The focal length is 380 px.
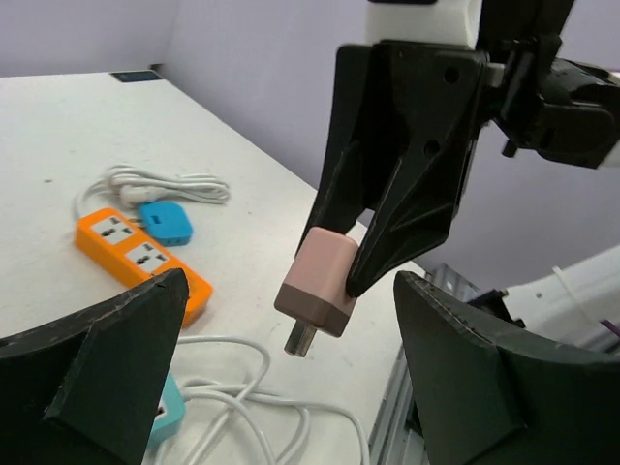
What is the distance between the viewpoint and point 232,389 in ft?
1.230

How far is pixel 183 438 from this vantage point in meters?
0.328

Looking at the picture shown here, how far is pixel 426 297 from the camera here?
0.111 metres

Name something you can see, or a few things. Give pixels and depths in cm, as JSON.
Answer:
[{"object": "blue adapter", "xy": [165, 221], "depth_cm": 47.9}, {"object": "orange power strip", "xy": [136, 254], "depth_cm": 40.4}]

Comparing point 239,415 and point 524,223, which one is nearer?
point 239,415

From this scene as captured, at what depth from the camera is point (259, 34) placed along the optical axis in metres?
0.732

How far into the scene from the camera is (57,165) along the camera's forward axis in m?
0.484

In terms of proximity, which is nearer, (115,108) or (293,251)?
(293,251)

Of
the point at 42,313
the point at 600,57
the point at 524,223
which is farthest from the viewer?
the point at 524,223

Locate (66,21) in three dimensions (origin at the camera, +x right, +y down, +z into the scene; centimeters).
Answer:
(-38.4, -34.8, 61.2)

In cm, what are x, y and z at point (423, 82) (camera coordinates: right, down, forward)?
(5.8, -7.3, 18.0)

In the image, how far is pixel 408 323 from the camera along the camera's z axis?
13.1 cm

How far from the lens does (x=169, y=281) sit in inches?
5.21

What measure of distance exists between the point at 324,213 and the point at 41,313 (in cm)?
30.4

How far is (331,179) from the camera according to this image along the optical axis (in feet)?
0.661

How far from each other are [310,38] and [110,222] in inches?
19.67

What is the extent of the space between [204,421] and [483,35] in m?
0.371

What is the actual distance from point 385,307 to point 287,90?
0.458 m
